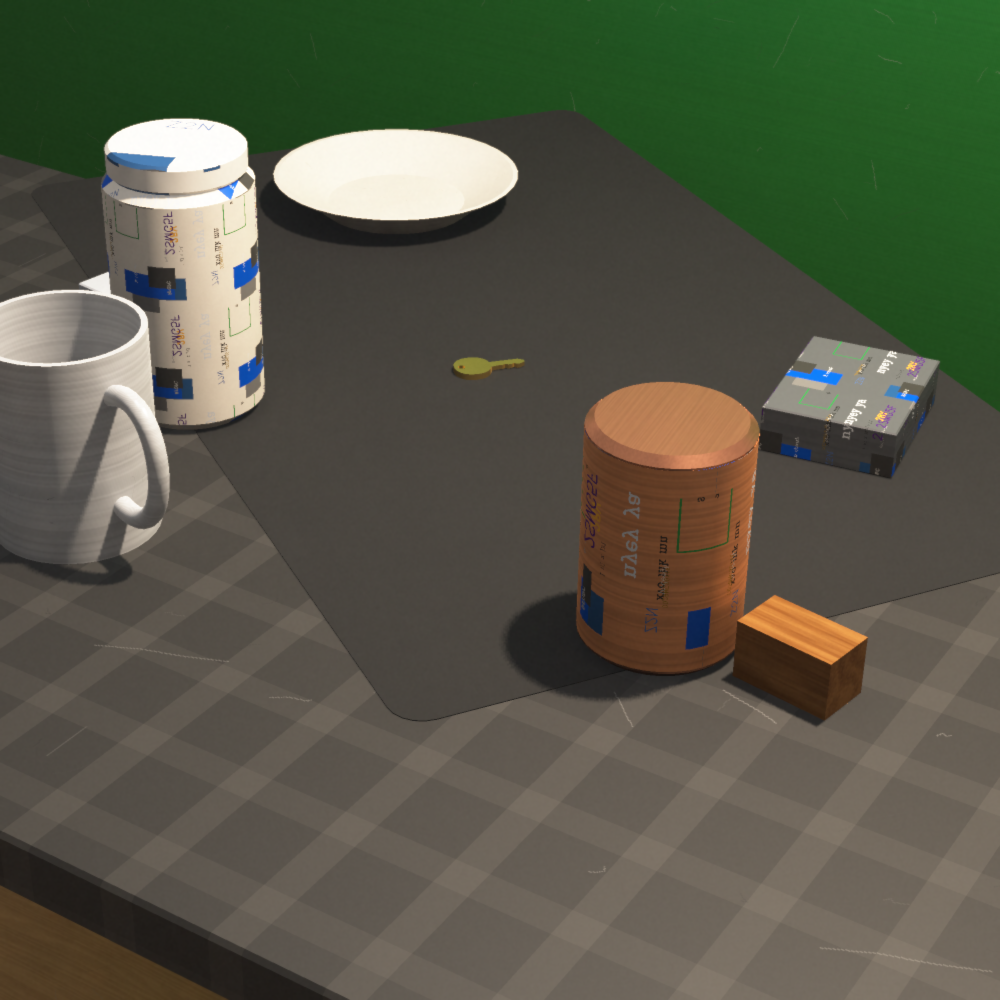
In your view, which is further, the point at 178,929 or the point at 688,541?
the point at 688,541

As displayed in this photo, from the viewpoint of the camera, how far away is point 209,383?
1076 millimetres

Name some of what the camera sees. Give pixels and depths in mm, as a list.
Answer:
- block (799, 657): 878 mm
- can (665, 526): 864 mm

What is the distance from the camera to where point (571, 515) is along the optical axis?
102.4cm

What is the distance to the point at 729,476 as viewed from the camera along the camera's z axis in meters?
0.860

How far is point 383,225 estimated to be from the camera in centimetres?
130.1

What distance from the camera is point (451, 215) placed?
1.293 metres

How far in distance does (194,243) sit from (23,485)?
0.516 ft

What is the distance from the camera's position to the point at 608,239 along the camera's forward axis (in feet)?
4.325

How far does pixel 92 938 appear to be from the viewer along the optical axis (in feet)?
6.700

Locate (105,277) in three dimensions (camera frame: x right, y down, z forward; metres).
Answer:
(-0.228, -0.128, 1.201)

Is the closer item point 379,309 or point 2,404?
point 2,404

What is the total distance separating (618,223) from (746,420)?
1.592 ft

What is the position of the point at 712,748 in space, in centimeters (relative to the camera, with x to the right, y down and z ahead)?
(8.8, 10.3, 86.4)

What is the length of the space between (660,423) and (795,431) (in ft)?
0.695

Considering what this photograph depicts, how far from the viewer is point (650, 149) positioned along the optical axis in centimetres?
155.2

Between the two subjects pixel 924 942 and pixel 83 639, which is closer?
pixel 924 942

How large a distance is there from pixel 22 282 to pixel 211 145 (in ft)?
0.836
